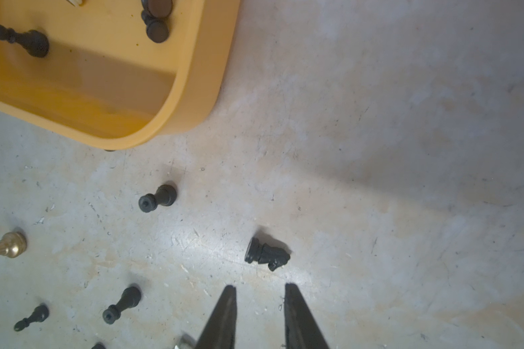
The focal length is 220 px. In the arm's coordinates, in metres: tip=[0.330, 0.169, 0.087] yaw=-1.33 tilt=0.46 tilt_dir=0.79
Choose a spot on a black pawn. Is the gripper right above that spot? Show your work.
Black pawn: at (130, 298)
Spot straight below the gripper: (288, 223)
Offset right in the picture: about -0.136 m
Offset up in the picture: about -0.071 m
Picture right, in the arm's axes = (cos(yaw), sin(yaw)) = (cos(-1.33), sin(-1.33)) = (0.238, -0.971)
Picture up, in the arm's axes = (-sin(yaw), cos(yaw)) = (0.971, 0.238)
Move = offset right * picture right + offset up * picture up = -0.136 * (0.238, -0.971) + (-0.071) * (0.971, 0.238) = (-0.101, 0.115) m
Goal = tip + move = (0.330, 0.169) + (-0.101, 0.115) = (0.229, 0.284) m
Length of the move = sqrt((-0.101)^2 + 0.115^2) = 0.153 m
Lined up (within 0.02 m)? 0.153 >= 0.02, so no
